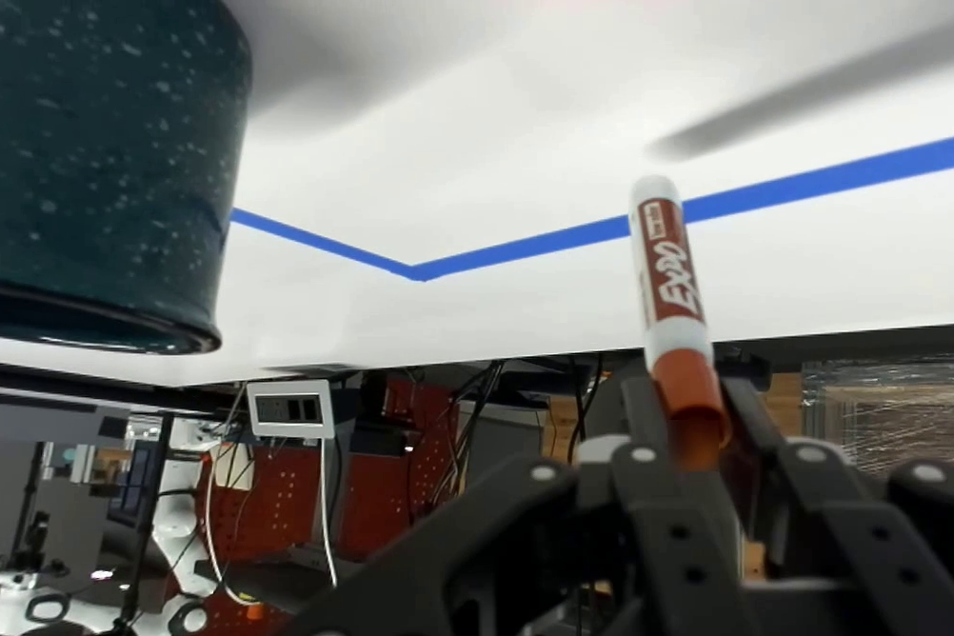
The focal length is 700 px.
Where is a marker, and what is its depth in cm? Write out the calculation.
Position in the image: (677, 341)
Opposite edges: (646, 330), (704, 317)
Size in pixels = √((704 − 646)² + (330 − 317)²) = 59 px
Physical size ≈ 1.5 cm
Distance from the camera = focal length × physical size / size in pixels = 700 × 1.5 / 59 = 17.8 cm
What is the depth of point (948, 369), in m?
3.13
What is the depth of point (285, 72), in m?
0.23
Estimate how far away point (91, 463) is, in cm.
291.6
